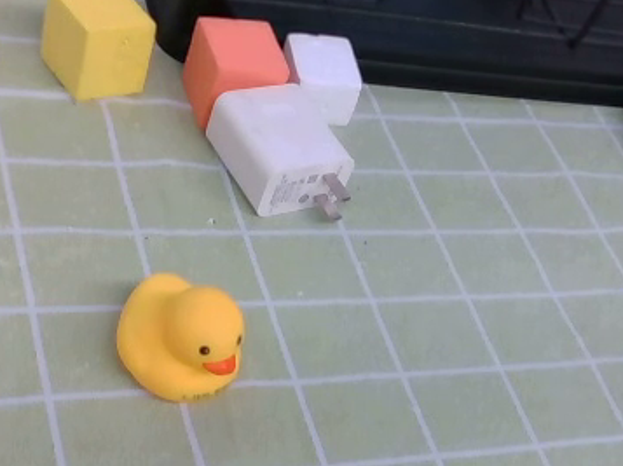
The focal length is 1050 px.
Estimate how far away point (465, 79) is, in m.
0.562
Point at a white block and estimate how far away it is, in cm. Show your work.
Position in the image: (321, 60)
Opposite edges: (315, 35), (338, 124)
Size in pixels = √((338 − 315)² + (124 − 35)²) = 92 px
Physical size ≈ 4.4 cm
Depth = focal length × physical size / size in pixels = 1050 × 4.4 / 92 = 50.2 cm
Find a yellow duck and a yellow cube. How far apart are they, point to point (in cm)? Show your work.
Yellow duck: pixel (178, 335), depth ≈ 36.5 cm
Yellow cube: pixel (96, 34), depth ≈ 44.8 cm
Difference across the image ≈ 13.7 cm
Depth difference = 44.8 − 36.5 = 8.3 cm
Distance = √(difference across the image² + depth difference²) = √(13.7² + 8.3²) = 16.0 cm
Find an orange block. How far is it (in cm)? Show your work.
Position in the image: (236, 54)
Opposite edges: (183, 83), (274, 37)
Size in pixels = √((274 − 183)² + (83 − 37)²) = 102 px
Physical size ≈ 4.7 cm
Depth = focal length × physical size / size in pixels = 1050 × 4.7 / 102 = 48.4 cm
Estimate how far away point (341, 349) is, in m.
0.427
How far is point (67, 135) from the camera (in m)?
0.456
